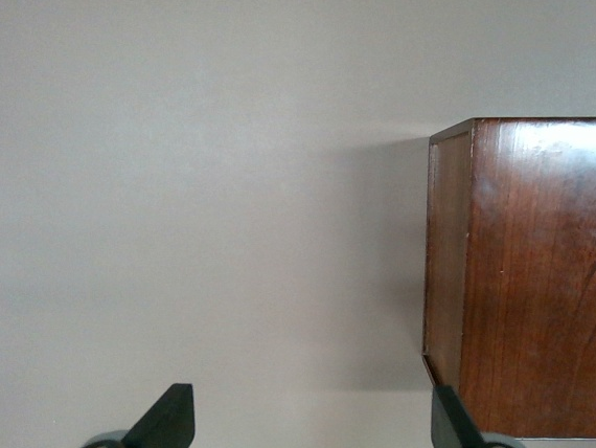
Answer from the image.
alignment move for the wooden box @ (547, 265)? 8.8 in to the right and 1.1 in up
